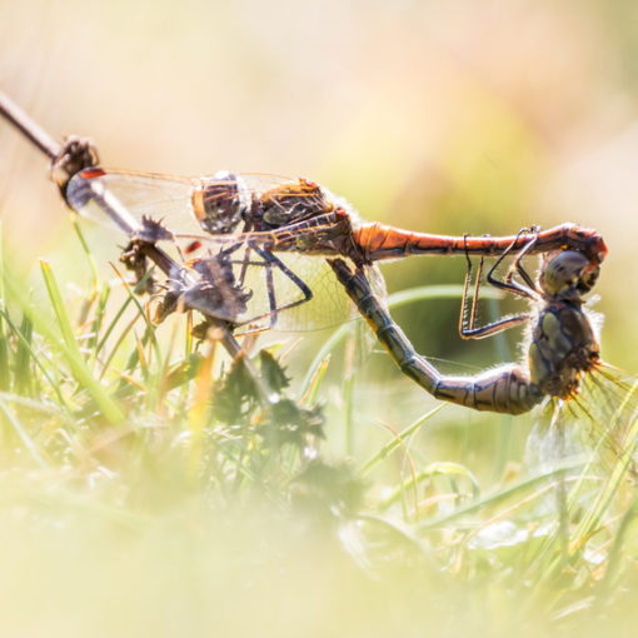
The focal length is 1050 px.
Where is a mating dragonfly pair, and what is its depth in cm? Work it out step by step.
Pixel: (339, 259)
Edges: (65, 195), (594, 338)
Apparent span = √((594 − 65)² + (338 − 195)²) = 548 px
True span ≈ 5.2 cm
Distance from the camera = focal length × true span / apparent span = 1050 × 5.2 / 548 = 10.0 cm
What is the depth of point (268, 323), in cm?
9.9
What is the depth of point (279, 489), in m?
0.081
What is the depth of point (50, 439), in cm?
8.3
